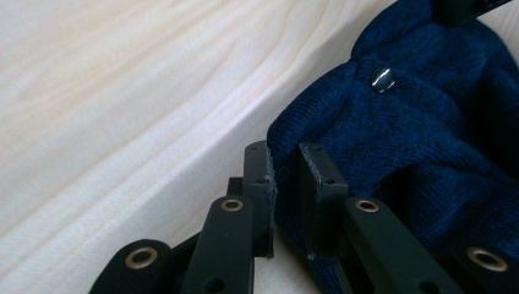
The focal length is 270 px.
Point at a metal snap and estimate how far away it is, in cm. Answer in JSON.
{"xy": [382, 80], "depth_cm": 11.2}
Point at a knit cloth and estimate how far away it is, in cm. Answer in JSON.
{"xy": [418, 140], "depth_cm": 9.9}
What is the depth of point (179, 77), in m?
0.152
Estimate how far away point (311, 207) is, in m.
0.080
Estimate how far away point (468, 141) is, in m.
0.119
